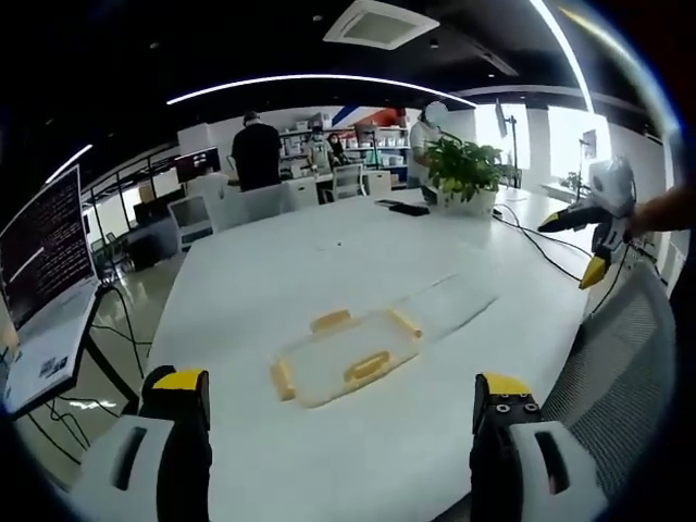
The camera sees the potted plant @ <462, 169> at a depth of 71 cm.
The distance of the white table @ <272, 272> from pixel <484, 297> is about 46 cm.
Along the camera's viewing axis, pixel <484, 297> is 35 cm out.
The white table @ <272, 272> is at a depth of 53 cm.
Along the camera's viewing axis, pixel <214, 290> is 48 cm out.
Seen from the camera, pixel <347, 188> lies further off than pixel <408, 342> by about 296 cm.
